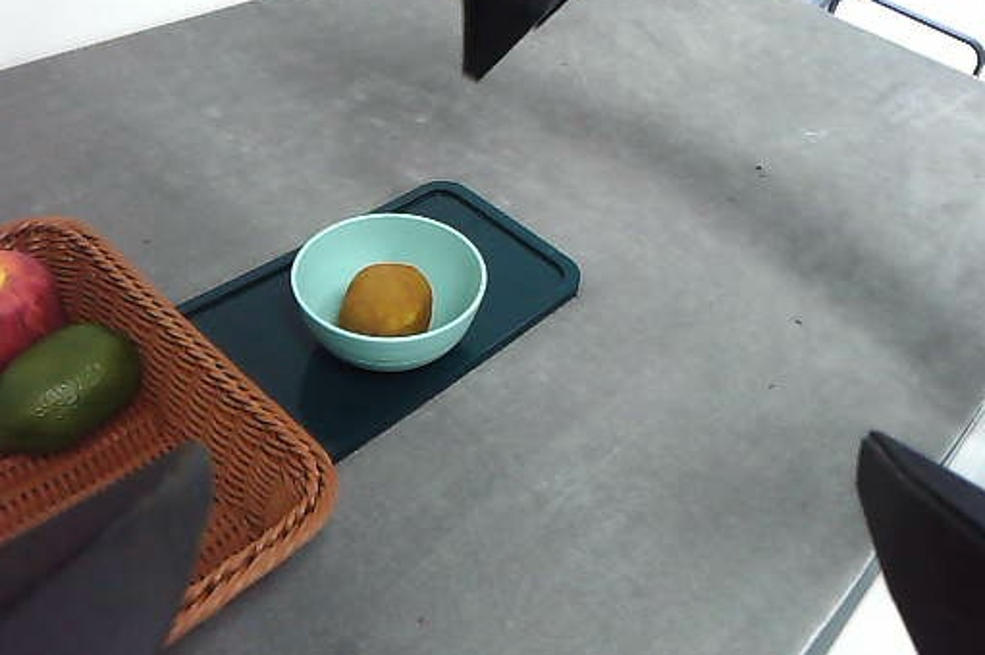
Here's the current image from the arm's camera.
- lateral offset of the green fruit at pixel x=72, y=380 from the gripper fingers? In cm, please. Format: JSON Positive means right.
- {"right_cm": -24.5}
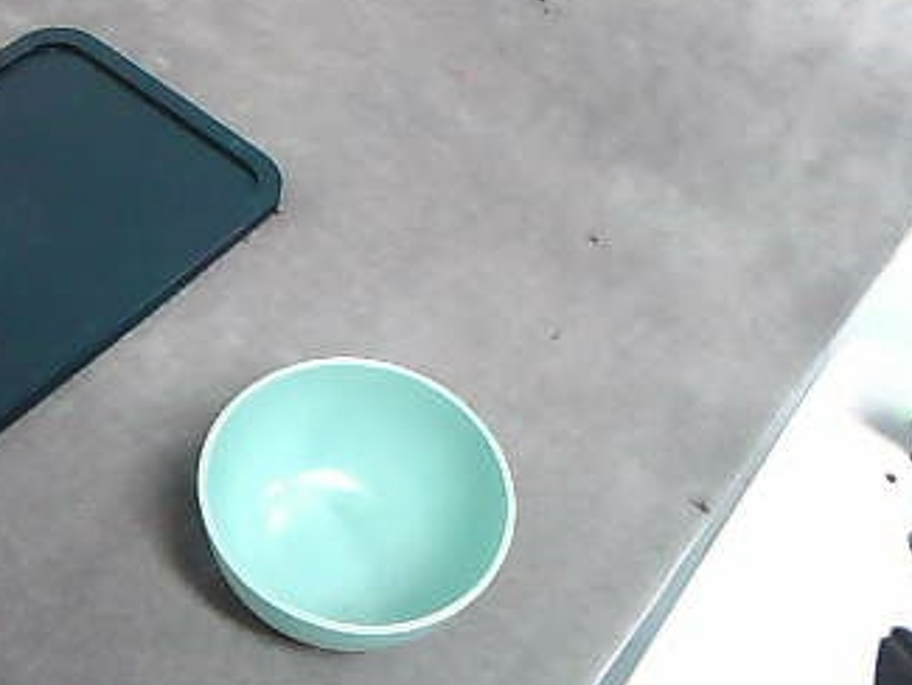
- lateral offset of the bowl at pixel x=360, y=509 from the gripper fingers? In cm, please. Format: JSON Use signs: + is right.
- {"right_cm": -2.1}
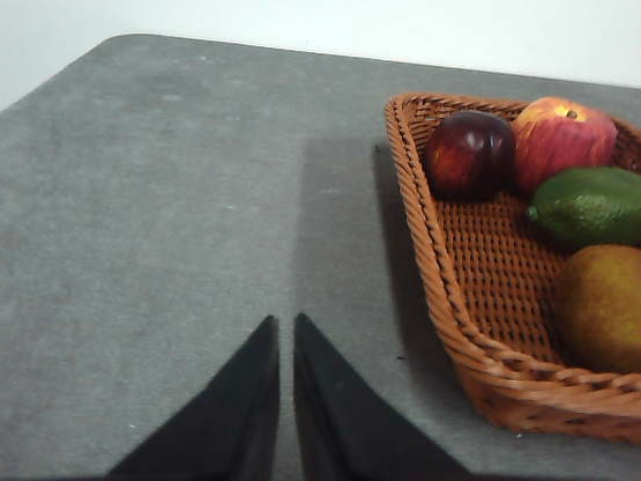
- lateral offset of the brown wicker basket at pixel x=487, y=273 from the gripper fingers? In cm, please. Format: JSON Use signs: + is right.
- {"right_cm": 12.2}
